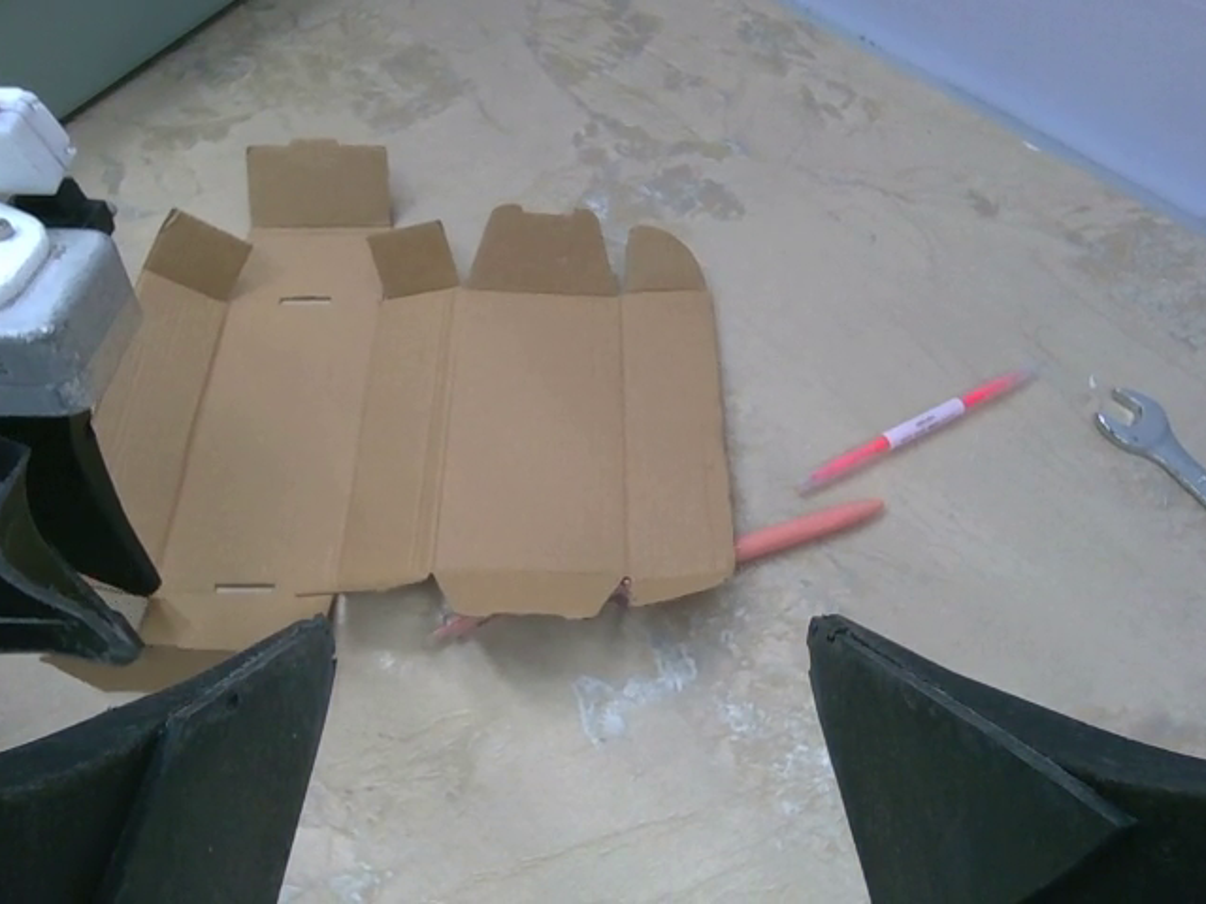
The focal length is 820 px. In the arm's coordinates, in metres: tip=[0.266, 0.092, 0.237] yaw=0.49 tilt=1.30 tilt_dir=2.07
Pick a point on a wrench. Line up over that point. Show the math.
Wrench: at (1140, 437)
Where the gripper would land: (584, 776)
Error right in the picture ≈ 0.287 m
Error up in the picture ≈ 0.163 m
Picture right, in the arm's axes = (cos(yaw), sin(yaw)) = (cos(0.49), sin(0.49)) = (0.882, 0.471)
Picture up, in the arm's axes = (-sin(yaw), cos(yaw)) = (-0.471, 0.882)
Move = error right × picture right + error up × picture up = 0.287 × (0.882, 0.471) + 0.163 × (-0.471, 0.882) = (0.176, 0.279) m
Goal = tip + move = (0.266, 0.092) + (0.176, 0.279) = (0.442, 0.371) m
Distance to move = √(0.176² + 0.279²) = 0.330 m
Lined up before moving (within 0.02 m)? 0.330 ≥ 0.02, so no
